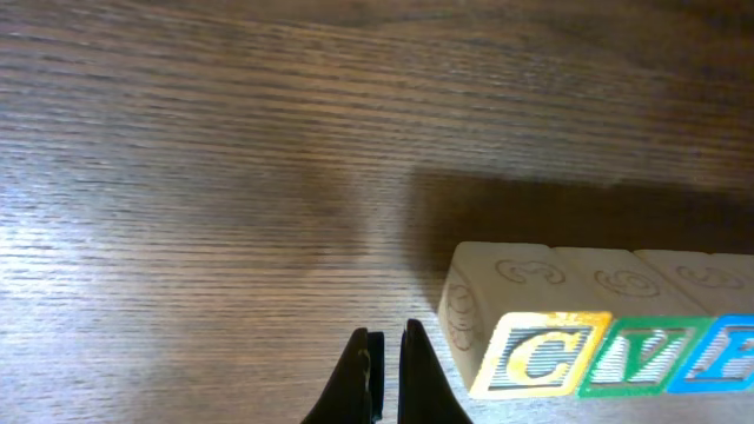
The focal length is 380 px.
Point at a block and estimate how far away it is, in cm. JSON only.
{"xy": [524, 322], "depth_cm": 8.7}
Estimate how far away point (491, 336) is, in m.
0.088
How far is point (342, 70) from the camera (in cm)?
8.5
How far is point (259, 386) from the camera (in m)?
0.126
